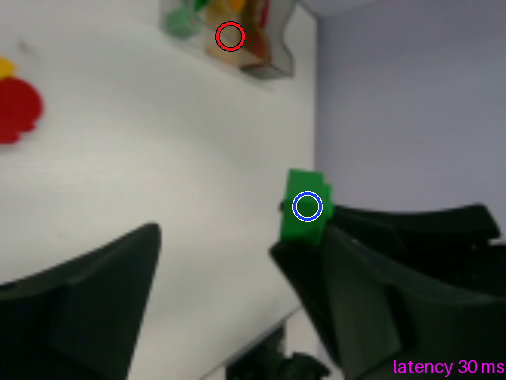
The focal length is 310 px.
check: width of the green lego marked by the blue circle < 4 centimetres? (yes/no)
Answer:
yes
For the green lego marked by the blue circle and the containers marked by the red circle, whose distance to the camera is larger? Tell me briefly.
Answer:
The containers, I'd say.
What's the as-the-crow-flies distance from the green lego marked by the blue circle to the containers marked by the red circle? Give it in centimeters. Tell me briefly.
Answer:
I'd say 35.7 centimetres.
